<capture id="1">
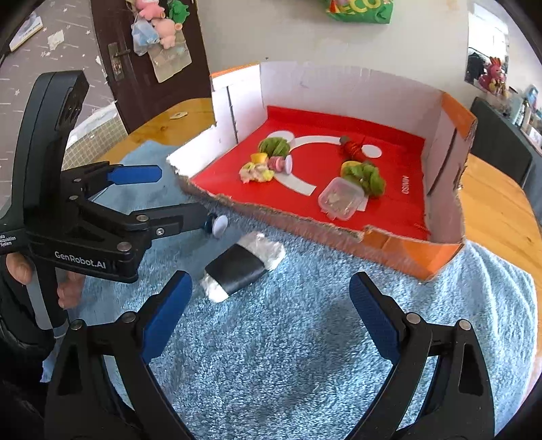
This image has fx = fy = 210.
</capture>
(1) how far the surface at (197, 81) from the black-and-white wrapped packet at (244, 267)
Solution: Approximately 1620 mm.
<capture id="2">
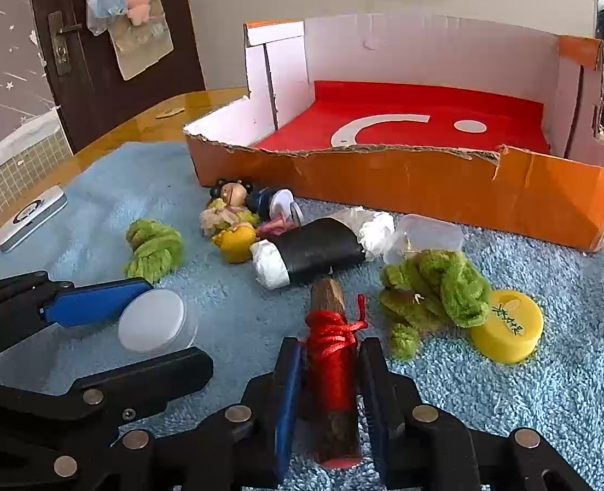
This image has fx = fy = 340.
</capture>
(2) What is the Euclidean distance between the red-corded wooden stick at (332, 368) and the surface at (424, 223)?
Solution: Approximately 98 mm.
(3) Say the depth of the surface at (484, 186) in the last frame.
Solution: 142 mm from the camera.
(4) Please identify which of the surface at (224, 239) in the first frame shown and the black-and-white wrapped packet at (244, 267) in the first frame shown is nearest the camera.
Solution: The black-and-white wrapped packet at (244, 267) in the first frame shown, by the look of it.
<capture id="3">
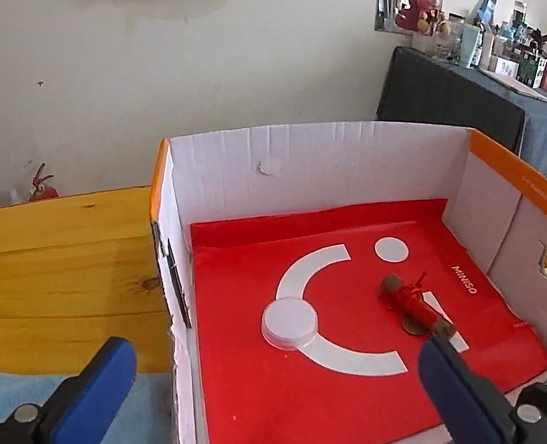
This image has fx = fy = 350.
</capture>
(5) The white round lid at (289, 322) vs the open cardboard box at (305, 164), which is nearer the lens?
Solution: The white round lid is nearer.
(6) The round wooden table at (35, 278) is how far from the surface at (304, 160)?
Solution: Somewhere around 276 mm.
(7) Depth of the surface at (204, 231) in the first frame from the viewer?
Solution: Maybe 192 mm.
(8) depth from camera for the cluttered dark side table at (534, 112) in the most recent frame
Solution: 684 mm.
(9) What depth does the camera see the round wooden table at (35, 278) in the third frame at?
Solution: Estimated at 283 mm.
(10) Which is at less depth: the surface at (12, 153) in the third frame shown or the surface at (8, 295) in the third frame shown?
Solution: It looks like the surface at (8, 295) in the third frame shown is nearer.
